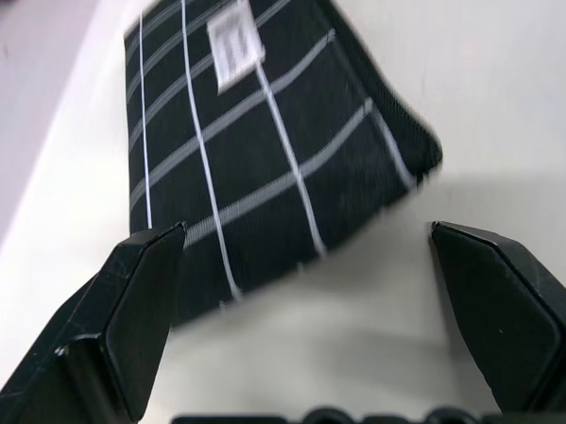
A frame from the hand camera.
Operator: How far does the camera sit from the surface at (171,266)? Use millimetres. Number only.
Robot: 93
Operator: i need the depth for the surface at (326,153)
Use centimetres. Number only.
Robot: 11.1
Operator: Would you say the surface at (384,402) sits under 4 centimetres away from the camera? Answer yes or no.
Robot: No
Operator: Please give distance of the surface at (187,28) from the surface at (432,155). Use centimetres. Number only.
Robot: 14.8
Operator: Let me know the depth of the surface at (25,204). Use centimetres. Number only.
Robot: 32.5
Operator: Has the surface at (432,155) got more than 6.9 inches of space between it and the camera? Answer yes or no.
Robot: No
